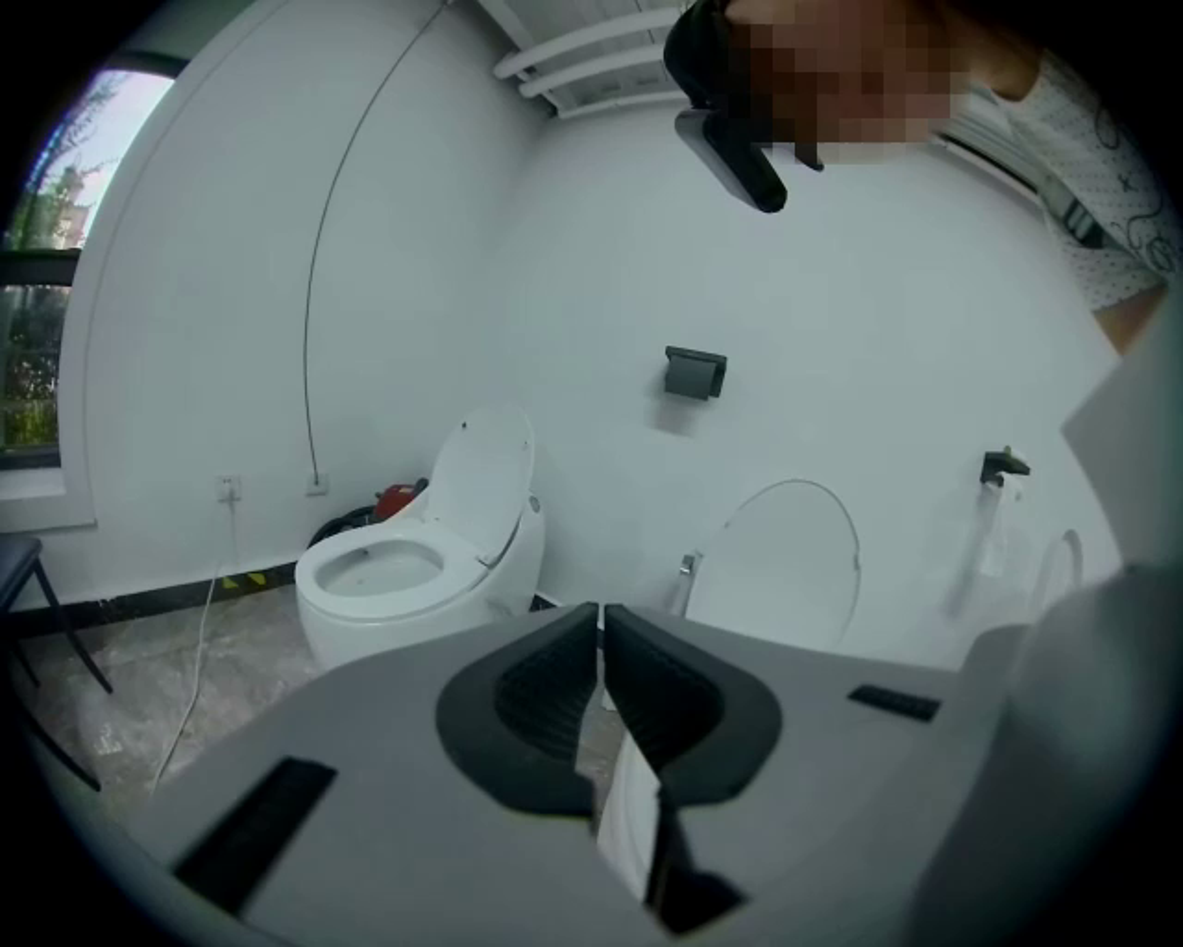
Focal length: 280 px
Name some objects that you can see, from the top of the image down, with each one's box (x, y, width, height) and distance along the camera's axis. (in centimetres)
- black toilet paper holder: [665, 346, 61, 55], 73.1 cm
- white toilet: [296, 405, 249, 265], 66.1 cm
- white toilet: [597, 481, 264, 418], 49.4 cm

